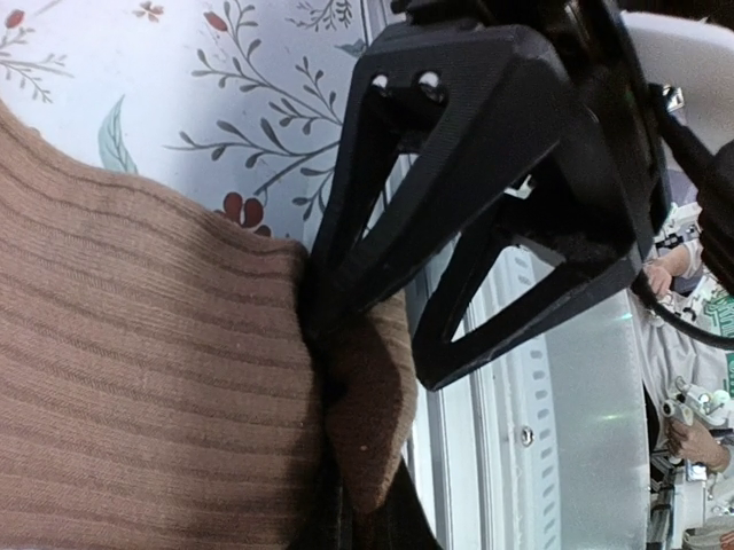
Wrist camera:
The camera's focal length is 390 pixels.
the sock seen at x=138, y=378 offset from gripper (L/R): Left by 4.6 centimeters.
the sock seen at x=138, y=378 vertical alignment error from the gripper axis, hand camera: Up by 3.7 centimeters.
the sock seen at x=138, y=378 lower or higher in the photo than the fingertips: Higher.
